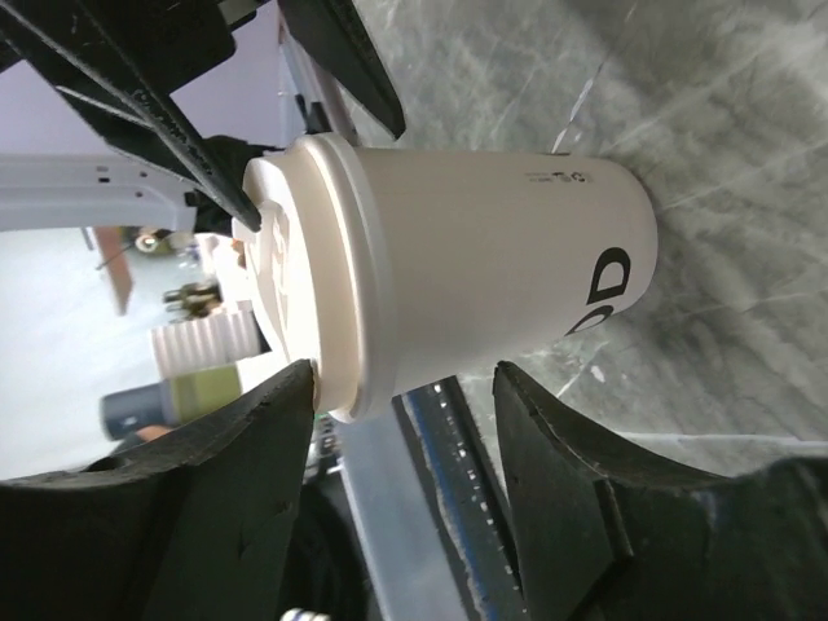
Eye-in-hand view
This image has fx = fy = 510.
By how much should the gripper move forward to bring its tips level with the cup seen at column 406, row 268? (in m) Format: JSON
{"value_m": 0.005}
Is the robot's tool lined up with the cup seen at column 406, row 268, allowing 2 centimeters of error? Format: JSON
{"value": false}
